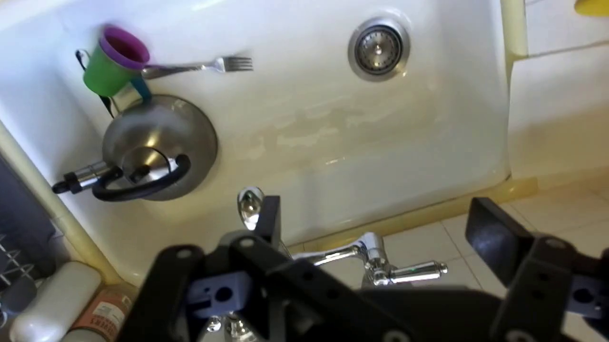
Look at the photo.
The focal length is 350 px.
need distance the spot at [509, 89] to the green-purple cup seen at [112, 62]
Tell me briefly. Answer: Around 60.8 cm, point to point.
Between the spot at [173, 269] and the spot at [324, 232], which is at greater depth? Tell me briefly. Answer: The farther one is the spot at [324, 232].
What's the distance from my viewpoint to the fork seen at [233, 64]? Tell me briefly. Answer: 63.1 cm from the camera.
